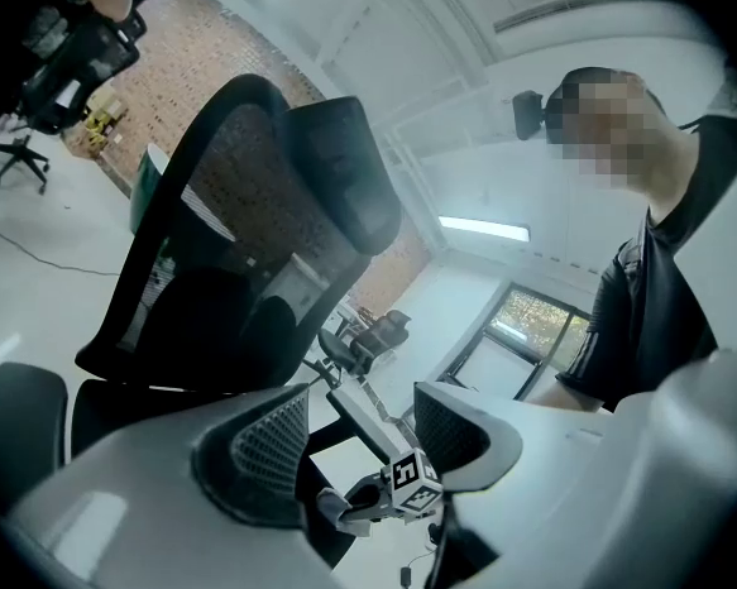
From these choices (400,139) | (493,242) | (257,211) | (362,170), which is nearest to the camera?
(257,211)

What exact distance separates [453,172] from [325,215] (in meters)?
2.393

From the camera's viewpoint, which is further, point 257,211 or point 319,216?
point 319,216

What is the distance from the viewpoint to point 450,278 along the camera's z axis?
3038 millimetres

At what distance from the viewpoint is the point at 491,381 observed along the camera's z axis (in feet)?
6.836

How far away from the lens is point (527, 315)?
2.214 m

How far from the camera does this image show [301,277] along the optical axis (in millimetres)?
406

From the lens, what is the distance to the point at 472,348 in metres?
2.456

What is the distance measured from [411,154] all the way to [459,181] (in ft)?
2.263

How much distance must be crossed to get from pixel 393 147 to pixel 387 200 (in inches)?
94.39

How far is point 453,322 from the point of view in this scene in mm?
2568

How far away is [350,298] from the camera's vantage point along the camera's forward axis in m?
3.019

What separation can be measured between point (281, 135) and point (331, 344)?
174.7cm

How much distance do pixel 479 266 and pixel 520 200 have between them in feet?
4.195

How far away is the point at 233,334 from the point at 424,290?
3.167m

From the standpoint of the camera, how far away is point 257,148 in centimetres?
21.8

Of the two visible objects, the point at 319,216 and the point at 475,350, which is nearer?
the point at 319,216

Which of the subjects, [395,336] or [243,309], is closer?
[243,309]

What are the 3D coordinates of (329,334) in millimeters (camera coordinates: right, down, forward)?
(-417, 425, 1985)

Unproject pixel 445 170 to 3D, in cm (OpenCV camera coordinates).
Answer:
(96.1, -154.9, 204.2)

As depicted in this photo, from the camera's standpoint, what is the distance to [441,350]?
2.429 meters

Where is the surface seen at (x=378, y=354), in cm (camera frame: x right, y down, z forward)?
(10.4, 61.5, 189.9)

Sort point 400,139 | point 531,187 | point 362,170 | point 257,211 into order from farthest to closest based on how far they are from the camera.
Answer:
point 400,139
point 531,187
point 362,170
point 257,211
